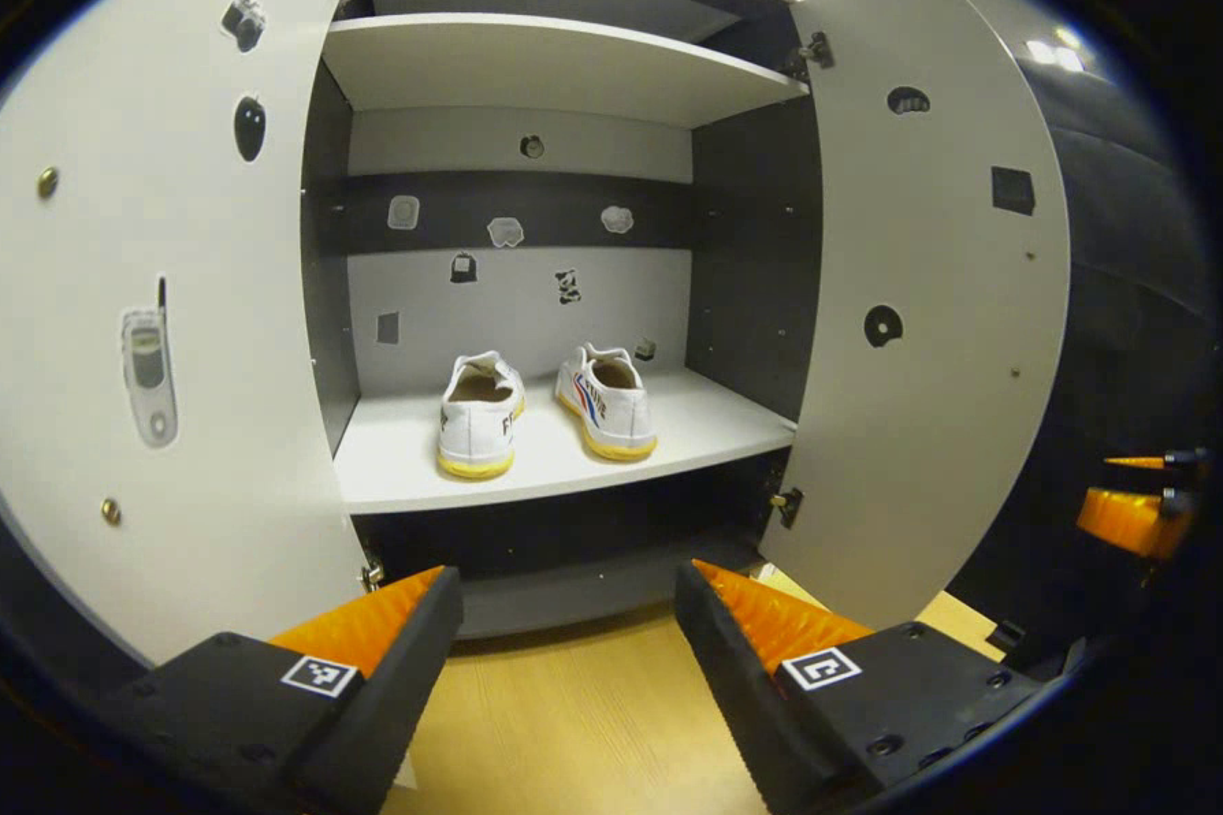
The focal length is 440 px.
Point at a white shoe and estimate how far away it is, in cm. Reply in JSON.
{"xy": [483, 445], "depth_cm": 33.2}
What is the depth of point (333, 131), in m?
0.347
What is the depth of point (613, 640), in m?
0.451
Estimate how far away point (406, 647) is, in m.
0.086
